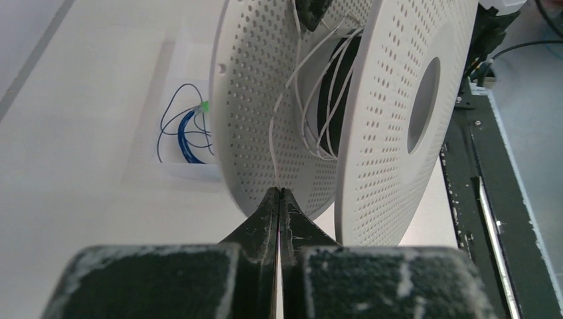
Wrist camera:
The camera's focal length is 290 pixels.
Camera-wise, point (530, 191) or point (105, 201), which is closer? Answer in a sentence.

Between point (530, 191) and point (105, 201), the lens is nearest to point (105, 201).

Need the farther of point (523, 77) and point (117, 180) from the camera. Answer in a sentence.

Comparing point (523, 77) with point (117, 180), the object at greater depth is point (523, 77).

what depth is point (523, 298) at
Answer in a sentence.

The estimated depth of point (523, 298) from the camera is 382 millimetres.

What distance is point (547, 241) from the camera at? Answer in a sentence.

Point (547, 241) lies at roughly 422 millimetres from the camera.

